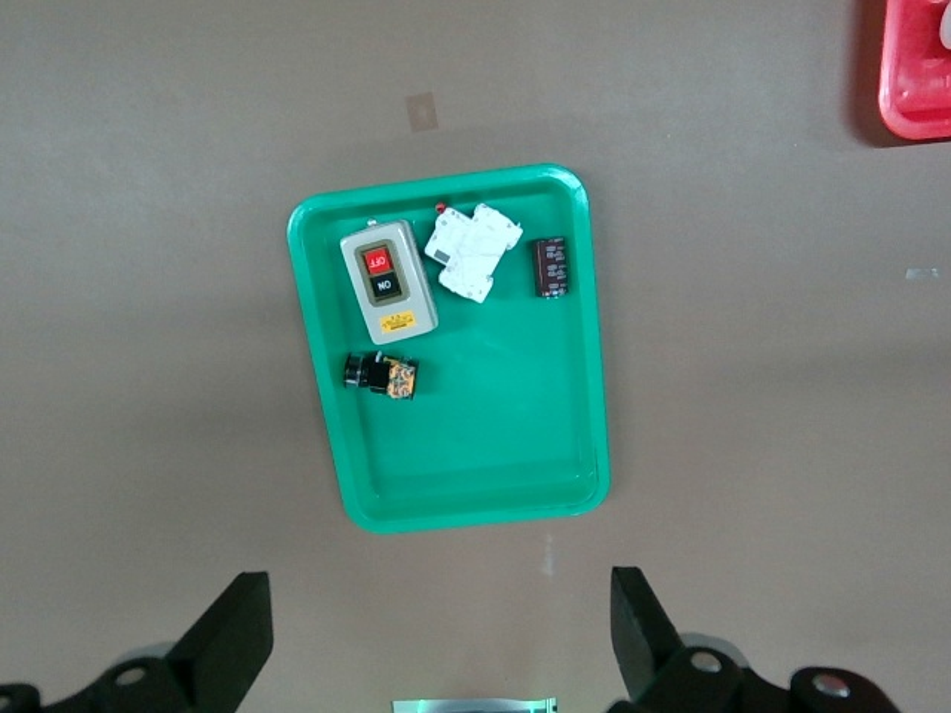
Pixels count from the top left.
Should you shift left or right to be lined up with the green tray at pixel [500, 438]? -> Right, no doubt.
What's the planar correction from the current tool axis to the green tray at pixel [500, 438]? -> Go 0.029 metres right and 0.050 metres down.
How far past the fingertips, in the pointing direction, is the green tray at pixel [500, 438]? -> Something like 0.411 metres.
